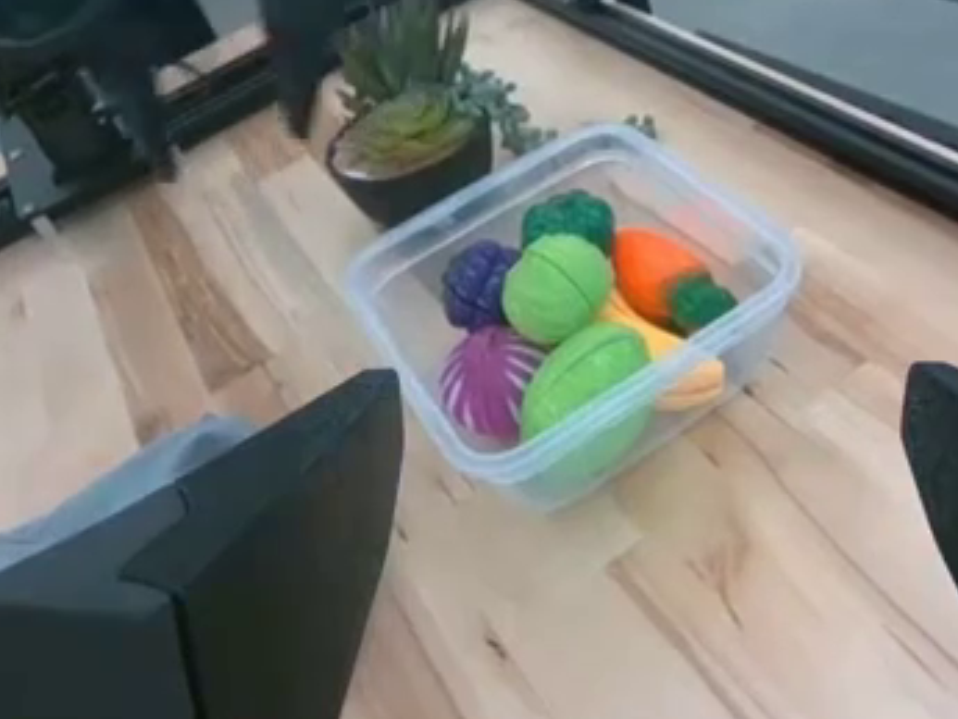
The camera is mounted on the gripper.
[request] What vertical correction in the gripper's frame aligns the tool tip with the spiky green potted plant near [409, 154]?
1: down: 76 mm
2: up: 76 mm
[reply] 1
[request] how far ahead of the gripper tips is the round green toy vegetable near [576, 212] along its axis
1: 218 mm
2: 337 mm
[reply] 2
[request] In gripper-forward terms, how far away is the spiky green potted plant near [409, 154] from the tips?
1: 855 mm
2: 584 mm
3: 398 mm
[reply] 3
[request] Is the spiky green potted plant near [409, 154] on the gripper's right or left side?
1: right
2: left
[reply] 2
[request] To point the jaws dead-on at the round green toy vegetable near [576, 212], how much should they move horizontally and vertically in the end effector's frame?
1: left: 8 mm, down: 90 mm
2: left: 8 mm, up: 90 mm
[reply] 1
